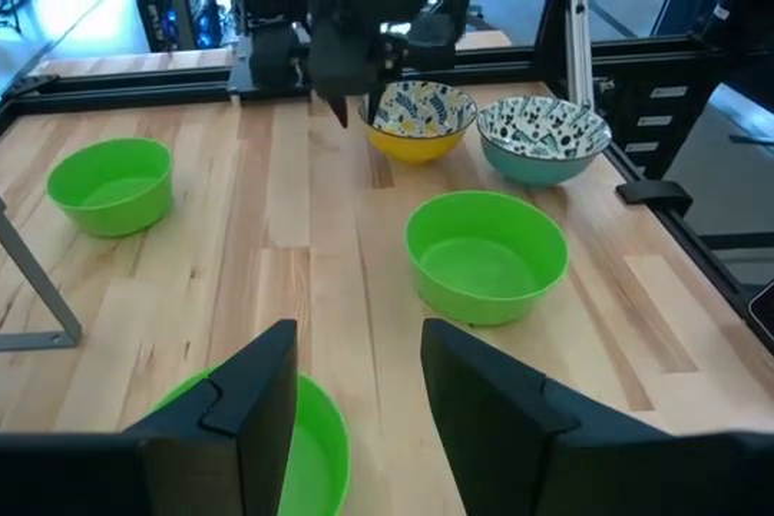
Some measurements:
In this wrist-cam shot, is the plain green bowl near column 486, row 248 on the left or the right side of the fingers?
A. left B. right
B. right
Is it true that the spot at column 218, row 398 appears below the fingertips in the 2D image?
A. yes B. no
A. yes
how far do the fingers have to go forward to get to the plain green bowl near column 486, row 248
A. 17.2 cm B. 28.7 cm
B. 28.7 cm
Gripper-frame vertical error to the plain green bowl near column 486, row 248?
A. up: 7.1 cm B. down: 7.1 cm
B. down: 7.1 cm
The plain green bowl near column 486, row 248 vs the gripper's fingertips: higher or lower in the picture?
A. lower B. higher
B. higher
